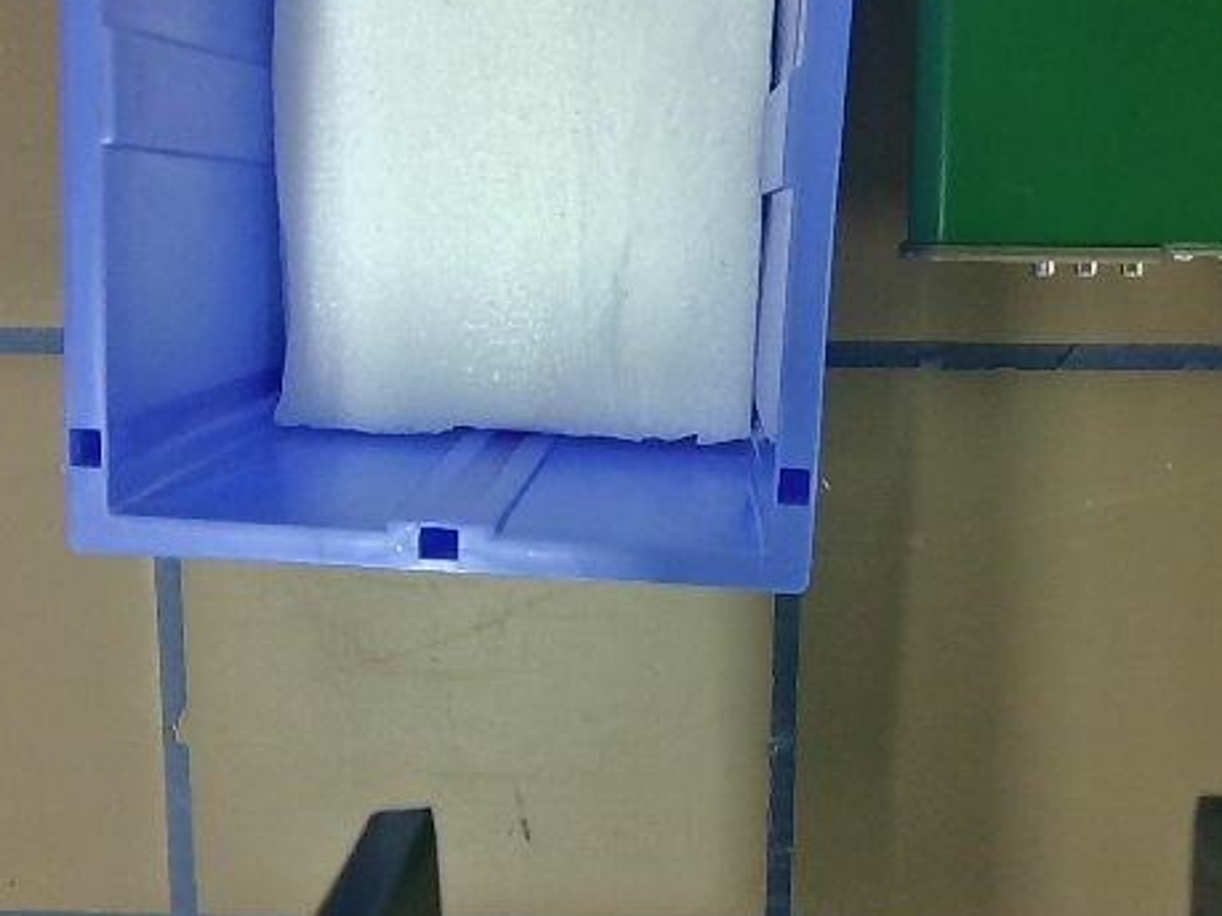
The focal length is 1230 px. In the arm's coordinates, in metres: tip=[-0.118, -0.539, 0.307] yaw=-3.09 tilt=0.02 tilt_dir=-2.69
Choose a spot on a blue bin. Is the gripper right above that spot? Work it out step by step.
Blue bin: at (185, 469)
Where the gripper would land: (748, 521)
Offset right in the image: about -0.168 m
Offset up in the image: about 0.016 m
Image right, in the arm's axes = (cos(yaw), sin(yaw)) = (cos(-3.09), sin(-3.09)) = (-0.999, -0.052)
Image up, in the arm's axes = (-sin(yaw), cos(yaw)) = (0.052, -0.999)
Move = offset right * image right + offset up * image up = -0.168 * (-0.999, -0.052) + 0.016 * (0.052, -0.999) = (0.169, -0.007) m
Goal = tip + move = (-0.118, -0.539) + (0.169, -0.007) = (0.051, -0.546) m
Length of the move = sqrt(0.169^2 + (-0.007)^2) = 0.169 m
Lined up (within 0.02 m)? 0.169 >= 0.02, so no
